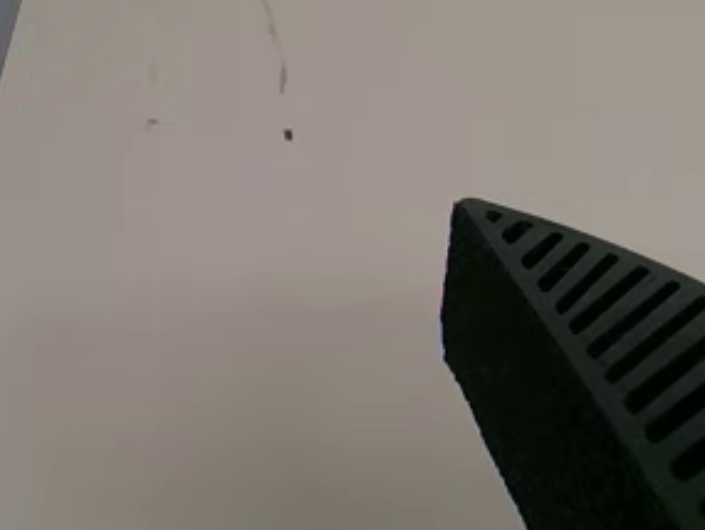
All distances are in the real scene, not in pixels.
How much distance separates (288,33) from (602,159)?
0.489 feet

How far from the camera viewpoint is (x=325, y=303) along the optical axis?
35.6 centimetres

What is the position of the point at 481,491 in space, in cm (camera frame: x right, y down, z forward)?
(3.9, 7.1, 31.8)

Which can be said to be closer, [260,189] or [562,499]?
[562,499]

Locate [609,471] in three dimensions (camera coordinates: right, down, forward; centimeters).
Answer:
(2.3, 1.8, 9.2)

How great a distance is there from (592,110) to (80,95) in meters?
0.223

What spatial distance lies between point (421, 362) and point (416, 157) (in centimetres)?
10.0

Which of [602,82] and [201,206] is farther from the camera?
[602,82]

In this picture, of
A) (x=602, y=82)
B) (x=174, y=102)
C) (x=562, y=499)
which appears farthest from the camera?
(x=602, y=82)

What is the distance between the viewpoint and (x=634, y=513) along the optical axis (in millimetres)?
88

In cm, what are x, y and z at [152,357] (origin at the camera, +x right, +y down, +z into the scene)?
(-7.0, 3.2, 33.2)

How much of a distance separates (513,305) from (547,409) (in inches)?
0.50

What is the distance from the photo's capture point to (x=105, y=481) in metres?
0.302

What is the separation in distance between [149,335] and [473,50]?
0.211m

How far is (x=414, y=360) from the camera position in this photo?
0.346 m

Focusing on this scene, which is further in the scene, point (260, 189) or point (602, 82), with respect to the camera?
point (602, 82)

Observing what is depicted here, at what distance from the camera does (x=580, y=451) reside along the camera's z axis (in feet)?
0.320

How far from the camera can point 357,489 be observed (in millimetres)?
313

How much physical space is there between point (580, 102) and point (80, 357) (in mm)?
245

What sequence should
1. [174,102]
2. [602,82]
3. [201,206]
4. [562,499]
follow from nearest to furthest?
[562,499], [201,206], [174,102], [602,82]

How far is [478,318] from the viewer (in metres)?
0.123

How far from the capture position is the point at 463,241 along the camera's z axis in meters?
0.127

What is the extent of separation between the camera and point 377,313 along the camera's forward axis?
35.6 centimetres
